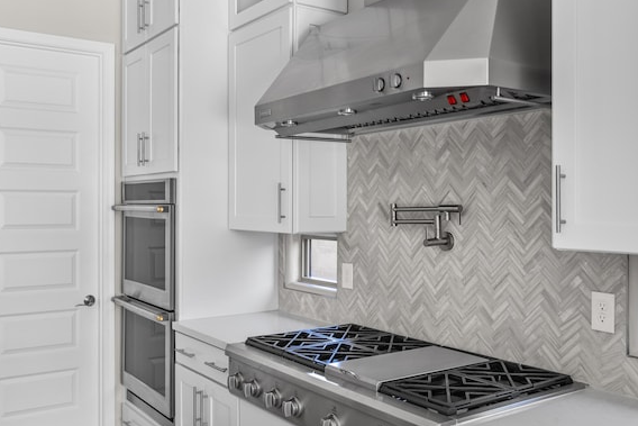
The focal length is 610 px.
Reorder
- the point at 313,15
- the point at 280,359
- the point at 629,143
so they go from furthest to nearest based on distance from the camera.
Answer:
the point at 313,15 → the point at 280,359 → the point at 629,143

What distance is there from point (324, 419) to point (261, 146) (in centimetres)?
135

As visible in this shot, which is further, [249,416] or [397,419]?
[249,416]

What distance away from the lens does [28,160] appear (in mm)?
3392

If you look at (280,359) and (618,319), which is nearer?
(618,319)

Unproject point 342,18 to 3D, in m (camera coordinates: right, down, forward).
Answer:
(0.09, -0.76, 2.40)

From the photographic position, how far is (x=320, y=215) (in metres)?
2.71

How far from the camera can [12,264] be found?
3356 mm

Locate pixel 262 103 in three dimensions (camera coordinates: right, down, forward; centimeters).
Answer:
(-23, -43, 244)

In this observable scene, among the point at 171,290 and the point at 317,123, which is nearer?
the point at 317,123

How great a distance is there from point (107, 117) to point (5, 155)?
1.96 feet

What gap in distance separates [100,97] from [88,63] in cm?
21

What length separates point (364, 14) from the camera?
2261mm

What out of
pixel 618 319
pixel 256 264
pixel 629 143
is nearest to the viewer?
pixel 629 143

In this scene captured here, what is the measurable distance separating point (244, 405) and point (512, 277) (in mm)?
1118

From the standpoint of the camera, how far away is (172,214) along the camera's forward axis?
9.66 ft

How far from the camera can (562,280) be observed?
194cm

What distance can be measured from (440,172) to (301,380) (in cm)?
95

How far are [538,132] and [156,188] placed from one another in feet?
6.32

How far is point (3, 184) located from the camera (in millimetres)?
3332

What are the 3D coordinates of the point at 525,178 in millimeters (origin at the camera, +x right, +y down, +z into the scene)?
(685, -116, 2049)

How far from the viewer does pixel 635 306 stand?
1761mm

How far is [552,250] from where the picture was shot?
77.7 inches
